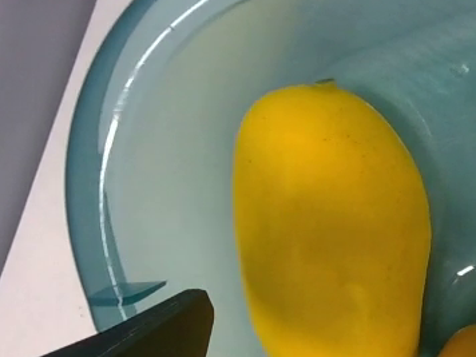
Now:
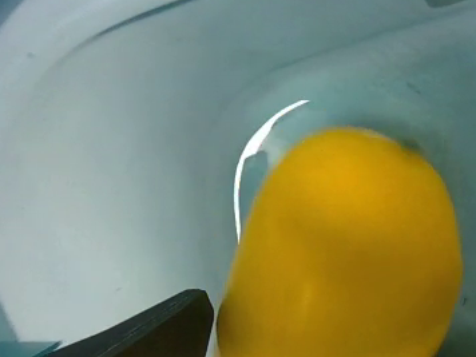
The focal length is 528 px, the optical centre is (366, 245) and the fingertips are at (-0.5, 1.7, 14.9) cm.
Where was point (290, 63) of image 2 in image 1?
[352, 53]
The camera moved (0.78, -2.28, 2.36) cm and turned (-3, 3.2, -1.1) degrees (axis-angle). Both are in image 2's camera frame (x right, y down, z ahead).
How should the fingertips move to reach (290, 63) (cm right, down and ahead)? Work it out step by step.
In image 1: (352, 53)
Lens distortion: small
Without the rotation = (352, 53) rotated by (3, -3.2, 1.1) degrees = (326, 20)
Disparity in y = 20 - 63 = -43 px
Pixels from centre = 20 - 245 = -225 px
Depth = (focal length * move down - pixels from centre * move ahead) / disparity = (528 * (-2.28) - (-225) * 2.36) / (-43) = (-1203.84 - (-531)) / (-43) = -672.84 / (-43) = 15.6 cm
Right of the camera = (x - centre x) * depth / focal length = (290 - 366) * 15.6 / 528 = -2.2 cm
Down from the camera = (y - centre y) * depth / focal length = (63 - 245) * 15.6 / 528 = -5.4 cm
From the fingertips = (right, down, depth) - fingertips = (-2.2, -5.4, 15.6) - (-0.5, 1.7, 14.9) = (-1.7, -7.1, 0.7) cm
Would closing now pinch that exact spot? no
